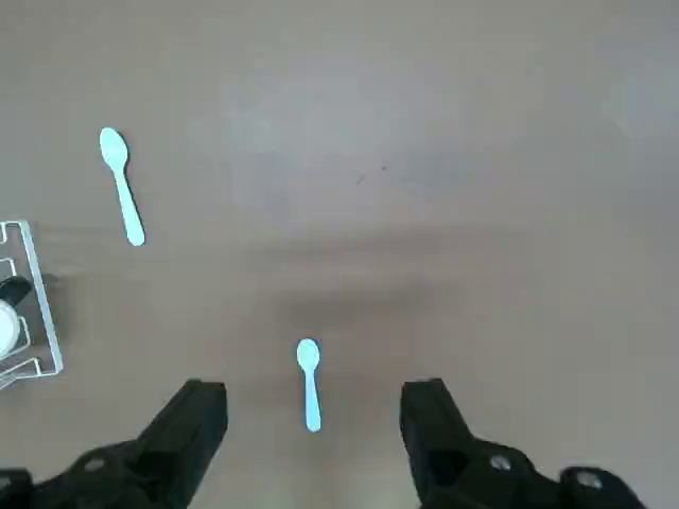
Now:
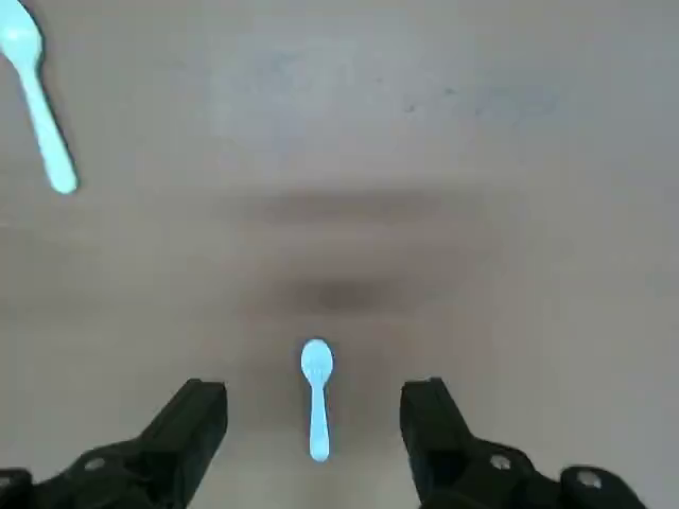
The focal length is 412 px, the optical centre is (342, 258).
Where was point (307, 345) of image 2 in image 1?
[300, 343]
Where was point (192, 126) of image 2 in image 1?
[220, 199]
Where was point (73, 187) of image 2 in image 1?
[143, 241]
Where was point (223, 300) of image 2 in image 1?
[241, 313]
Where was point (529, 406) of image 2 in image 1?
[463, 382]
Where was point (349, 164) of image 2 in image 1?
[323, 218]
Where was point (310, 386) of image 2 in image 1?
[303, 372]
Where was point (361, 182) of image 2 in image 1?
[331, 229]
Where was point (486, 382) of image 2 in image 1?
[429, 364]
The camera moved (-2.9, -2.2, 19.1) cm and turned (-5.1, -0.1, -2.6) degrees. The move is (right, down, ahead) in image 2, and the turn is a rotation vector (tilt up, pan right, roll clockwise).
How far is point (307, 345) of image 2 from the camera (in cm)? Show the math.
In image 1: (300, 343)
Lens distortion: small
With the camera's turn undone = (300, 343) rotated by (5.1, 0.1, 2.6) degrees = (298, 303)
Shift in y = 303 - 345 = -42 px
Pixels from centre = 303 - 258 = 45 px
Depth = (focal length * move down - pixels from centre * move ahead) / shift = (412 * (-2.2) - 45 * 19.1) / (-42) = (-906.4 - 859.5) / (-42) = -1765.9 / (-42) = 42.0 cm
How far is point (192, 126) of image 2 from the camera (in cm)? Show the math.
In image 1: (220, 199)
Lens distortion: small
With the camera's turn undone = (220, 199) rotated by (5.1, 0.1, 2.6) degrees = (222, 155)
Shift in x = 222 - 192 = 30 px
Pixels from centre = 222 - 342 = -120 px
Depth = (focal length * move right - pixels from centre * move ahead) / shift = (412 * (-2.9) - (-120) * 19.1) / 30 = (-1194.8 - (-2292)) / 30 = 1097.2 / 30 = 36.6 cm
